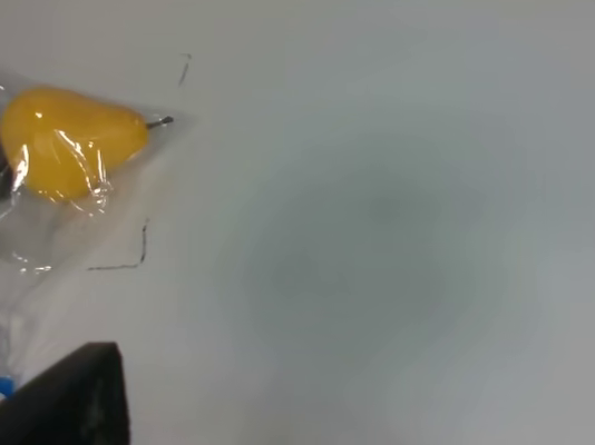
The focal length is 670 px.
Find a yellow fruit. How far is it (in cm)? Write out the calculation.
Pixel: (62, 138)
Edge pixels: (53, 200), (85, 95)
Size in pixels = sqrt((85 - 53)**2 + (200 - 95)**2) = 110 px
True size ~ 7.4 cm
Distance from the camera = focal length * true size / size in pixels = 670 * 7.4 / 110 = 45.1 cm
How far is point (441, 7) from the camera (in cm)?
59.7
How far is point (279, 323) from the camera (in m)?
0.41
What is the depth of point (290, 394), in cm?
38.5
